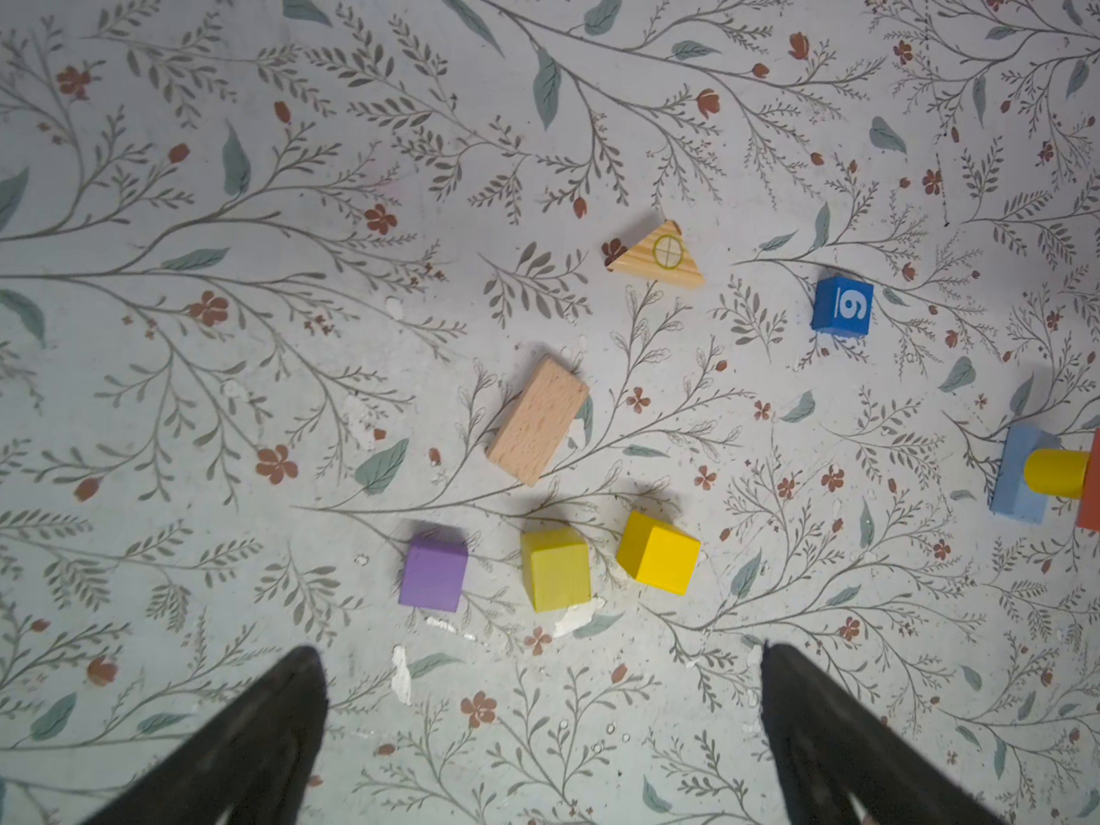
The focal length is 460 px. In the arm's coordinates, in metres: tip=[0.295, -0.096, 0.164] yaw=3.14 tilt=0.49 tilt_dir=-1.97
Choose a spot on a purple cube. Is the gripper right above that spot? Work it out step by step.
Purple cube: at (433, 575)
Going straight down, the gripper lands at: (484, 503)
Error right in the picture: about -0.026 m
Error up in the picture: about -0.029 m
Picture right, in the arm's axes = (cos(yaw), sin(yaw)) = (cos(3.14), sin(3.14)) = (-1.000, 0.002)
Picture up, in the arm's axes = (-sin(yaw), cos(yaw)) = (-0.002, -1.000)
Move = error right * picture right + error up * picture up = -0.026 * (-1.000, 0.002) + (-0.029) * (-0.002, -1.000) = (0.026, 0.029) m
New position = tip + move = (0.295, -0.096) + (0.026, 0.029) = (0.321, -0.067) m
Distance to move = sqrt(0.026^2 + 0.029^2) = 0.039 m
Lined up (within 0.02 m)? 0.039 >= 0.02, so no
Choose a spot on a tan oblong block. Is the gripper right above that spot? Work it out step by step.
Tan oblong block: at (537, 420)
Going straight down, the gripper lands at: (484, 503)
Error right in the picture: about 0.028 m
Error up in the picture: about 0.043 m
Picture right, in the arm's axes = (cos(yaw), sin(yaw)) = (cos(3.14), sin(3.14)) = (-1.000, 0.002)
Picture up, in the arm's axes = (-sin(yaw), cos(yaw)) = (-0.002, -1.000)
Move = error right * picture right + error up * picture up = 0.028 * (-1.000, 0.002) + 0.043 * (-0.002, -1.000) = (-0.028, -0.043) m
New position = tip + move = (0.295, -0.096) + (-0.028, -0.043) = (0.267, -0.139) m
Distance to move = sqrt((-0.028)^2 + (-0.043)^2) = 0.051 m
Lined up (within 0.02 m)? 0.051 >= 0.02, so no
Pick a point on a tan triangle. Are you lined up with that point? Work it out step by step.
Tan triangle: at (660, 255)
Going straight down, the gripper lands at: (484, 503)
Error right in the picture: about 0.097 m
Error up in the picture: about 0.128 m
Picture right, in the arm's axes = (cos(yaw), sin(yaw)) = (cos(3.14), sin(3.14)) = (-1.000, 0.002)
Picture up, in the arm's axes = (-sin(yaw), cos(yaw)) = (-0.002, -1.000)
Move = error right * picture right + error up * picture up = 0.097 * (-1.000, 0.002) + 0.128 * (-0.002, -1.000) = (-0.097, -0.128) m
New position = tip + move = (0.295, -0.096) + (-0.097, -0.128) = (0.198, -0.224) m
Distance to move = sqrt((-0.097)^2 + (-0.128)^2) = 0.161 m
Lined up (within 0.02 m)? 0.161 >= 0.02, so no
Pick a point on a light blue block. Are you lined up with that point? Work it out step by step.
Light blue block: at (1014, 469)
Going straight down, the gripper lands at: (484, 503)
Error right in the picture: about 0.372 m
Error up in the picture: about 0.006 m
Picture right, in the arm's axes = (cos(yaw), sin(yaw)) = (cos(3.14), sin(3.14)) = (-1.000, 0.002)
Picture up, in the arm's axes = (-sin(yaw), cos(yaw)) = (-0.002, -1.000)
Move = error right * picture right + error up * picture up = 0.372 * (-1.000, 0.002) + 0.006 * (-0.002, -1.000) = (-0.372, -0.005) m
New position = tip + move = (0.295, -0.096) + (-0.372, -0.005) = (-0.077, -0.101) m
Distance to move = sqrt((-0.372)^2 + (-0.005)^2) = 0.372 m
Lined up (within 0.02 m)? 0.372 >= 0.02, so no
